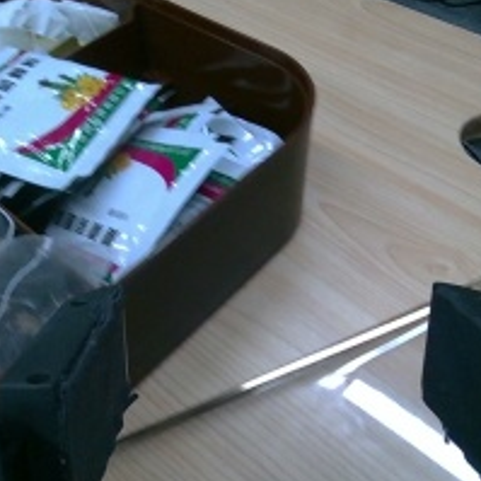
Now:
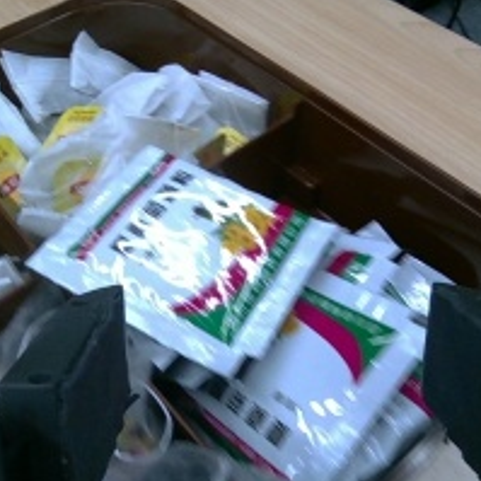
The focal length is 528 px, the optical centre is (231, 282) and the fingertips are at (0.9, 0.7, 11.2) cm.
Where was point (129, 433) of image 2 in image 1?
out of view
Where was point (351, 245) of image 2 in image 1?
[184, 110]
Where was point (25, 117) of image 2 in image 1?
out of view
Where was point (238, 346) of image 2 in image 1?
[71, 171]
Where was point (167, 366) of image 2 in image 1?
[14, 194]
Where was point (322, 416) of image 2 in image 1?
[145, 217]
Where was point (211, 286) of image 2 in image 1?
[49, 133]
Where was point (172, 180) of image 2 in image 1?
[22, 64]
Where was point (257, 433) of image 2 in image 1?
[94, 241]
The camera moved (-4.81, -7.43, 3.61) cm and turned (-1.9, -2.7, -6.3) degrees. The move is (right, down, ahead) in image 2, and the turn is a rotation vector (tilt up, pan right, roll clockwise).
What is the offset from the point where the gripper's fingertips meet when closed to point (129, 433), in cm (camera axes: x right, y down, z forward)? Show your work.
In image 1: out of view, so can't triangulate
Estimated depth: about 14.8 cm
Right of the camera = (x - centre x) * depth / focal length = (129 - 231) * 14.8 / 528 = -2.9 cm
Down from the camera = (y - centre y) * depth / focal length = (433 - 282) * 14.8 / 528 = 4.2 cm
Offset = (right, down, depth) - fingertips = (-2.9, 4.2, 14.8) - (0.9, 0.7, 11.2) = (-3.8, 3.5, 3.6) cm
Between the fingers? no
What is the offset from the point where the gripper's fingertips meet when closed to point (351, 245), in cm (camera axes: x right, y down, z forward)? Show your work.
In image 1: (184, 110)
Lens distortion: small
Without the rotation = (184, 110) rotated by (1.9, 2.7, 6.3) degrees = (229, 88)
Shift in y = 88 - 245 = -157 px
Pixels from centre = 88 - 282 = -194 px
Depth = (focal length * move down - pixels from centre * move ahead) / shift = (528 * (-7.43) - (-194) * 3.61) / (-157) = (-3923.04 - (-700.34)) / (-157) = -3222.7 / (-157) = 20.5 cm
Right of the camera = (x - centre x) * depth / focal length = (351 - 231) * 20.5 / 528 = 4.7 cm
Down from the camera = (y - centre y) * depth / focal length = (245 - 282) * 20.5 / 528 = -1.4 cm
Offset = (right, down, depth) - fingertips = (4.7, -1.4, 20.5) - (0.9, 0.7, 11.2) = (3.8, -2.1, 9.3) cm
Between the fingers? no
